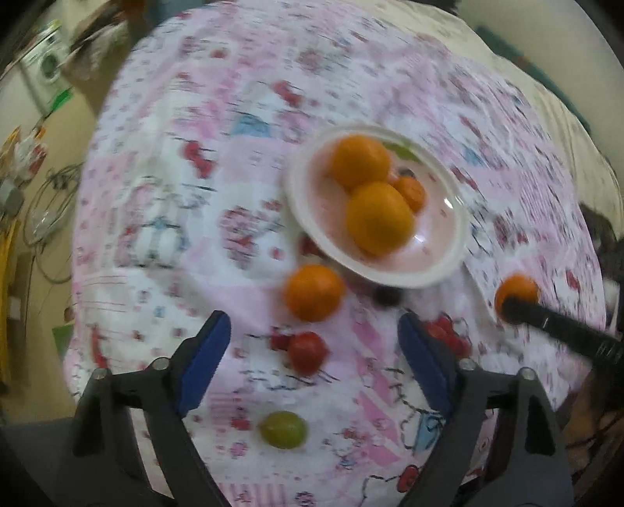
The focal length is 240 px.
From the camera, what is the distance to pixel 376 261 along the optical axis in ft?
0.675

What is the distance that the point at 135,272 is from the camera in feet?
0.497

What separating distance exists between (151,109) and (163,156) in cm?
11.7

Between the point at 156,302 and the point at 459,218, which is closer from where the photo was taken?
the point at 156,302

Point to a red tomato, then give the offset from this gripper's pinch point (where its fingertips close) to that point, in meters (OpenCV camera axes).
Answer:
[308,351], offset (-0.003, 0.035, 0.026)

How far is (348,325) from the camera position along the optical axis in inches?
7.44

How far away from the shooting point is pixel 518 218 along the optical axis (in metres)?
0.263

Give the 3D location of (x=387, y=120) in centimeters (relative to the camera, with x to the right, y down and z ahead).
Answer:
(10.3, -18.0, 28.7)

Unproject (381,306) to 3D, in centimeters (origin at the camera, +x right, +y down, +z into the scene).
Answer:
(5.9, 4.8, 19.8)

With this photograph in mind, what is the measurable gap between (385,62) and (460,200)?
12.57 inches

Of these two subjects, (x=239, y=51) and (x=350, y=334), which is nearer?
(x=350, y=334)

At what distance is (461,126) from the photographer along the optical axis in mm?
314

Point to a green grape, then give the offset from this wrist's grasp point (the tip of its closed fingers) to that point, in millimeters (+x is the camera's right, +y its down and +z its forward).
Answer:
(283, 429), offset (-20, 84, -4)

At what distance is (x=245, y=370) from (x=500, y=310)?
19.5 cm

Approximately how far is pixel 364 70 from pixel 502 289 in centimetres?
38.6

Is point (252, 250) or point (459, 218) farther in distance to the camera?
point (459, 218)

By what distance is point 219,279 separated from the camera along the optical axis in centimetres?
17.0

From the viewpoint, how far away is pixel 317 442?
140 mm

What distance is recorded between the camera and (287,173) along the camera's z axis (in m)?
0.220
